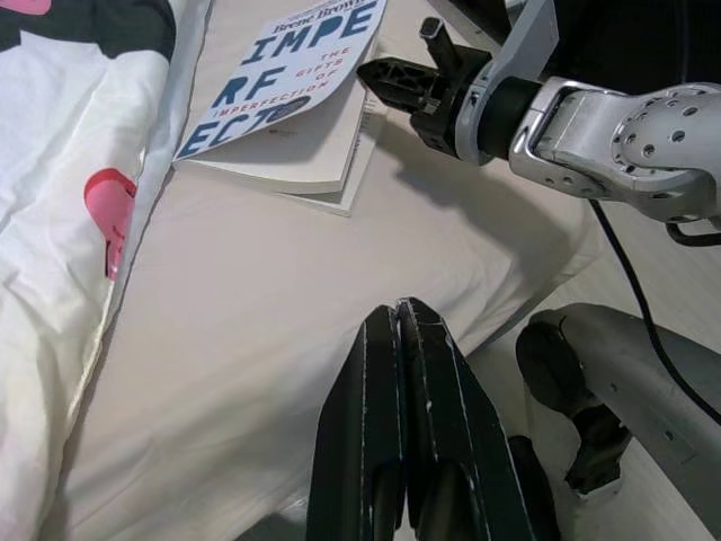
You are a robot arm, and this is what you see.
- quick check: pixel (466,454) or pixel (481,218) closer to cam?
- Pixel (466,454)
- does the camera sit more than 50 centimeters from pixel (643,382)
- No
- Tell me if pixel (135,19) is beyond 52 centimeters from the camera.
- No
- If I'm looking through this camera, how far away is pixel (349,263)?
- About 32.4 centimeters
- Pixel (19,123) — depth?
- About 27.8 centimeters
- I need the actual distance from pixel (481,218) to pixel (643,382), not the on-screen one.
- About 16.5 centimeters
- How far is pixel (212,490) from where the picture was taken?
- About 27.7 centimeters
